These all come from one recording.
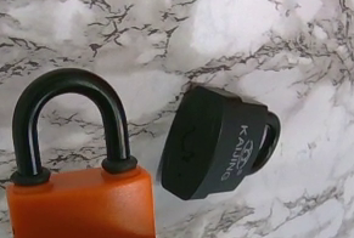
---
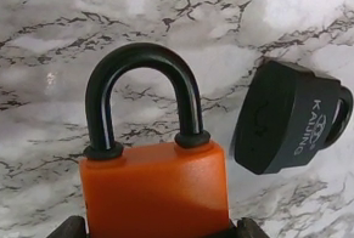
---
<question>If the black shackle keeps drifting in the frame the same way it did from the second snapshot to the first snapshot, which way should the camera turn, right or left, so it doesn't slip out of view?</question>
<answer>left</answer>
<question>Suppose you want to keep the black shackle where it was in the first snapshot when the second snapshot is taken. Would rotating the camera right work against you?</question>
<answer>no</answer>
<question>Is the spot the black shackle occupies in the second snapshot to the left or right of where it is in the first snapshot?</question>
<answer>right</answer>
